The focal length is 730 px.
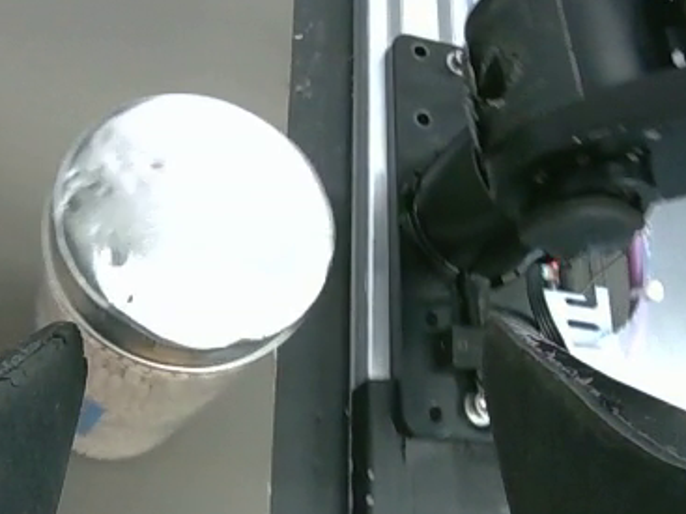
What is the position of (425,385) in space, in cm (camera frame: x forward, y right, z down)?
(30.6, 3.3, 5.3)

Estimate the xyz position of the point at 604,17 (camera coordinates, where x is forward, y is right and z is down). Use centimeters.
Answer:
(22.2, 7.7, -7.1)

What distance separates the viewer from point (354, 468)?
11.86 inches

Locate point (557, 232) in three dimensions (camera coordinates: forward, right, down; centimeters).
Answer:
(23.7, 6.7, -0.8)

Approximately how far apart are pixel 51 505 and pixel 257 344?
5.0 cm

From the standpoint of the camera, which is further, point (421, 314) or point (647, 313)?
point (647, 313)

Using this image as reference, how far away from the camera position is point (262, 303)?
15.3cm

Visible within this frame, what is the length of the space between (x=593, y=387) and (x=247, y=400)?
196 millimetres

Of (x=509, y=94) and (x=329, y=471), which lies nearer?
(x=509, y=94)

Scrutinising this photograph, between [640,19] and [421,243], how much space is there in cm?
13.5

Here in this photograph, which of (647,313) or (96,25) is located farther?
(647,313)

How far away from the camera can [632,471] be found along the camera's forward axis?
0.088 metres

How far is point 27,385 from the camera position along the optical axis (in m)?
0.114

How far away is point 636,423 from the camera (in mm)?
95

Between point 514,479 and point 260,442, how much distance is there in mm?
166

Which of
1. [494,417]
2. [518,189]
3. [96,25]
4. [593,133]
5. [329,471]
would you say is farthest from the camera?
[96,25]

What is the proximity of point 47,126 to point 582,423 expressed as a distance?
0.847 ft

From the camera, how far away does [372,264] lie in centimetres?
32.7

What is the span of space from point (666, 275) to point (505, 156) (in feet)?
0.683

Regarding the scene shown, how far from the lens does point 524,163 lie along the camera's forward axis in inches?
8.88

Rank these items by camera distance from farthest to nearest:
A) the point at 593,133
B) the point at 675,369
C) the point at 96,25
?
the point at 675,369
the point at 96,25
the point at 593,133

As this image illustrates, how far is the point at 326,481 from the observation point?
0.296m

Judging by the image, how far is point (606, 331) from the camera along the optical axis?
36.4 cm
